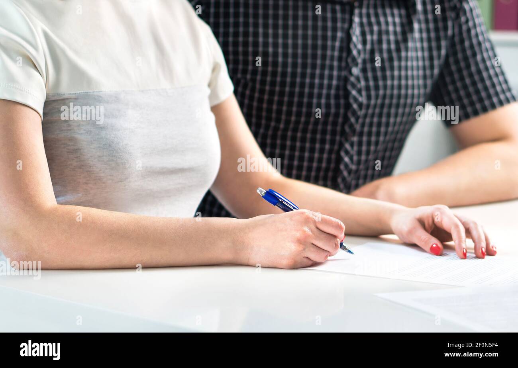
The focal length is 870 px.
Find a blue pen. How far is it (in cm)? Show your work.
Position in the image: (286, 206)
Opposite edges: (257, 188), (354, 253)
Span in pixels = √((354 - 257)² + (253 - 188)²) = 117 px
Actual span ≈ 12.3 cm
Distance = focal length · actual span / span in pixels = 870 · 12.3 / 117 = 91.5 cm
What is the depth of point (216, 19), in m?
1.36
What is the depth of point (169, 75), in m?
1.03
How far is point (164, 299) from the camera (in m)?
0.76
